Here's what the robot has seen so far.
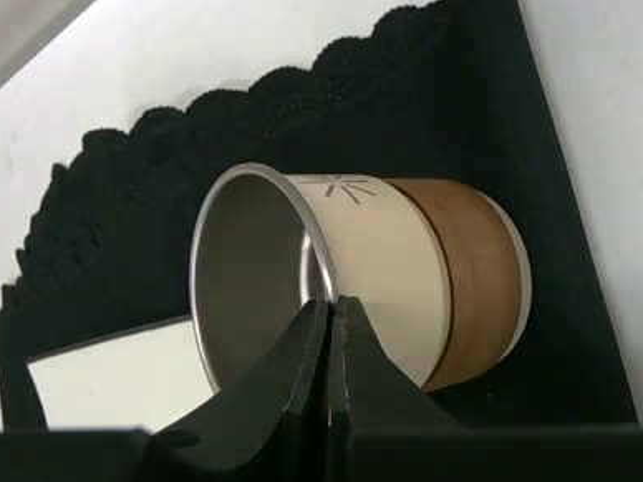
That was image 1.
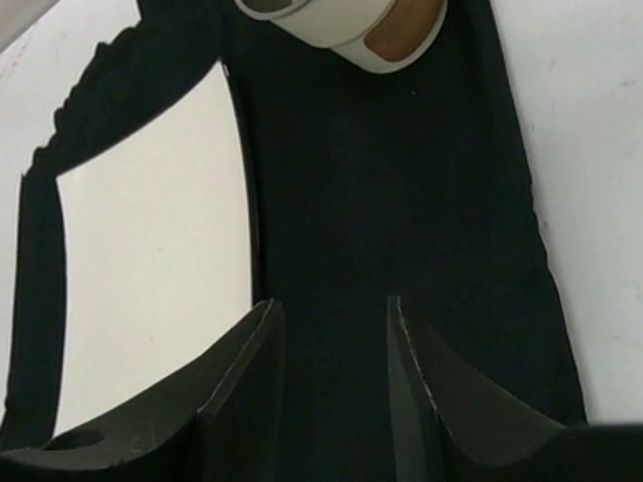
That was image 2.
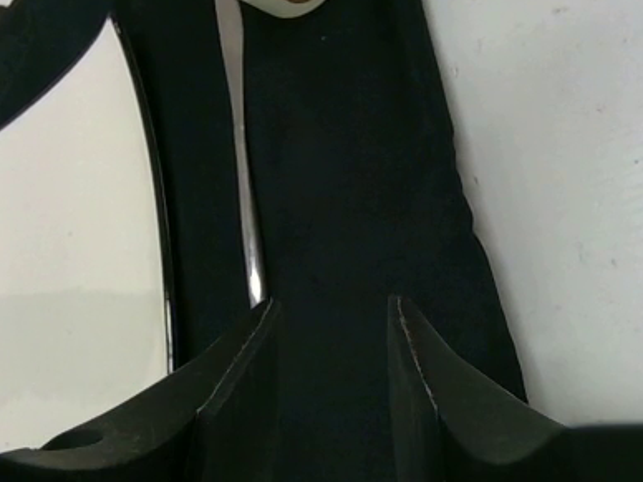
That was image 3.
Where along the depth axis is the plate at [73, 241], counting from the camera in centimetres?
37.5
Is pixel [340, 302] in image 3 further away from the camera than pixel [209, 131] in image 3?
Nope.
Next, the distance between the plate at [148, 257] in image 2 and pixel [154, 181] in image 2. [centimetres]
4.9
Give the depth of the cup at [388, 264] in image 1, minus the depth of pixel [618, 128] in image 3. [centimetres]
-4.5
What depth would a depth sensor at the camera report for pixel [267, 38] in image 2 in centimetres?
38.4
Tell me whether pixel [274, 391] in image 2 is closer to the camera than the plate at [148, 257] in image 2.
Yep.
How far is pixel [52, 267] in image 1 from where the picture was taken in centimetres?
43.2
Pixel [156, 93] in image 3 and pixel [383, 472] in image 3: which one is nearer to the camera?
pixel [383, 472] in image 3
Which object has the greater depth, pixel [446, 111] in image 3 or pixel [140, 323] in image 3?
pixel [140, 323] in image 3
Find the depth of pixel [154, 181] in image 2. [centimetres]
42.6
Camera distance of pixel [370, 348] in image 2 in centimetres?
30.5
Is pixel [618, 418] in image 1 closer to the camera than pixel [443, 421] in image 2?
Nope.
